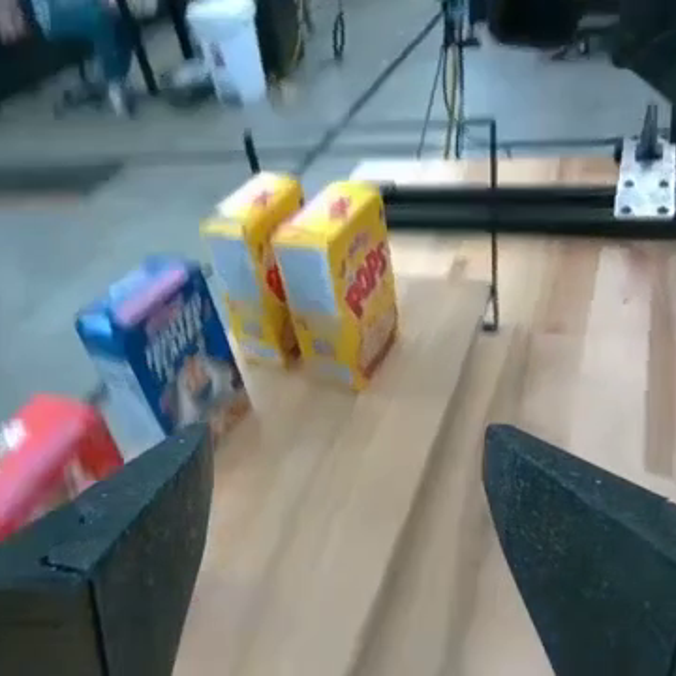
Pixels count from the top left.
If the red box at (49, 453) swapped spots with whatever lies at the centre of the frame, would the centre item head right or left?
1: left 2: right
1

To tow the red box at (49, 453) toward the nearer side edge of the picture, do you pull it right?
1: no 2: yes
1

To slide the blue cereal box at (153, 335) toward the centre of the photo, which side of it should you push on, right or left?
1: right 2: left
2

